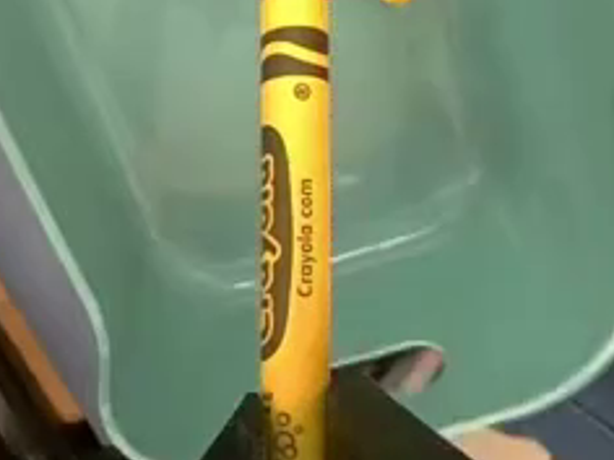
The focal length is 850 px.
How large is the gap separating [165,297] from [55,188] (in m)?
0.046

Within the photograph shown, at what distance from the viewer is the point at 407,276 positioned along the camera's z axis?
19.8 centimetres

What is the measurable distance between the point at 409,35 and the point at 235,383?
84 millimetres

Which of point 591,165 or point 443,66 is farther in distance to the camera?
point 443,66

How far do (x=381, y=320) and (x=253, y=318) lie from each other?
30 millimetres

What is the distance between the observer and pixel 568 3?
0.143 metres

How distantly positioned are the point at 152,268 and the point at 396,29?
78 millimetres

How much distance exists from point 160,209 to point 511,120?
0.080 meters

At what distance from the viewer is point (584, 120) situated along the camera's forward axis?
0.152 meters

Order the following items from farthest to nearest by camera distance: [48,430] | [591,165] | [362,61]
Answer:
[48,430], [362,61], [591,165]

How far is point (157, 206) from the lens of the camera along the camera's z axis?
7.81 inches

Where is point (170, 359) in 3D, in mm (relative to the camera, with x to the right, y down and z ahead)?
(-31, 29, 187)

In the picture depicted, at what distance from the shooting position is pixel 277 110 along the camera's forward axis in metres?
0.098

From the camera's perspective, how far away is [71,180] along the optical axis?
0.566ft

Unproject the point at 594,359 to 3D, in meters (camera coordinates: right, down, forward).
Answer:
(0.052, 0.024, 0.162)

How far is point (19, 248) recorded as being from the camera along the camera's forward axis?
0.196 m

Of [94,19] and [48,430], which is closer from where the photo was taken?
[94,19]

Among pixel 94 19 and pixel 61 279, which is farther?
pixel 61 279

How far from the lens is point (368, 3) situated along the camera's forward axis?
18.0cm

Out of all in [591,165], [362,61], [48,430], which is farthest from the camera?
[48,430]

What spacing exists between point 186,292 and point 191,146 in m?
0.036

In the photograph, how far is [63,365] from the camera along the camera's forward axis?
21.6 cm

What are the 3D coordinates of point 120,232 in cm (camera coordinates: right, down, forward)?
(-4.3, 0.1, 19.2)
